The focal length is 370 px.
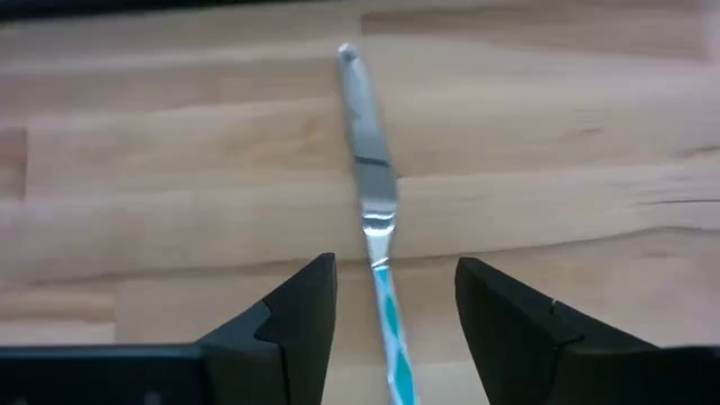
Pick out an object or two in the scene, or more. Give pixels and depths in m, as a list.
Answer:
- knife (367,146): 0.175 m

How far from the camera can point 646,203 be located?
6.56 inches

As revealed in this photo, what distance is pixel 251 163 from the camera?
17.8cm

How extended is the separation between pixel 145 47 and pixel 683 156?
268mm

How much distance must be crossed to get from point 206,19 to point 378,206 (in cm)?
13.0

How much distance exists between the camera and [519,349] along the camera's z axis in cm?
7.1

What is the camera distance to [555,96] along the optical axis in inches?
6.80

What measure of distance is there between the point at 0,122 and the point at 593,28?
0.990 feet

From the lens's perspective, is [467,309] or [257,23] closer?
[467,309]

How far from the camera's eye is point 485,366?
0.281 feet

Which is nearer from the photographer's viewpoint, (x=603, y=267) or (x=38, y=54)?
(x=603, y=267)

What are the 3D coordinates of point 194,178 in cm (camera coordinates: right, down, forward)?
(-8.3, -1.4, 17.9)

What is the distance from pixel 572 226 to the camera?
0.550 feet

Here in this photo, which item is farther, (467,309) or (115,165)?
(115,165)

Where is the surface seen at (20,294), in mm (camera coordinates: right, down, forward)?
(-170, 44, 179)

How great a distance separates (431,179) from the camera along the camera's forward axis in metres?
0.173

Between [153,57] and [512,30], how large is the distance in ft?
0.593

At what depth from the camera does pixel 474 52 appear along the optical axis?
176 mm
